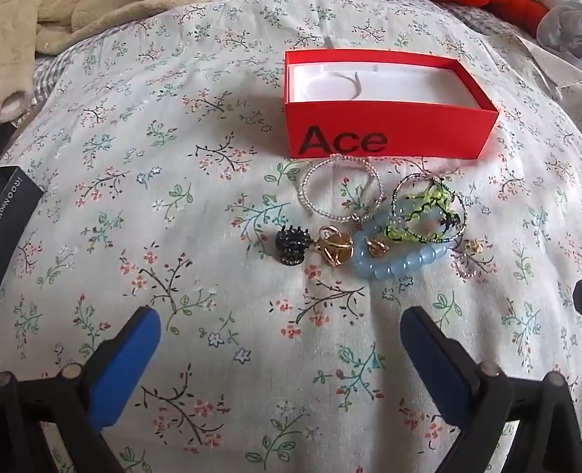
Seen from the camera, point (256,191) lies at a depth of twenty-one centimetres.
The distance between the lens and point (271,92) is twenty-seven centimetres.
Depth-wise, of point (521,199) and point (267,350), the nearer is point (267,350).
The distance from point (488,183) to point (271,92) is twenty-three centimetres.
Relative to the camera, point (488,183) sits at a depth of twenty-one centimetres.
Point (394,336) is at a depth of sixteen centimetres.
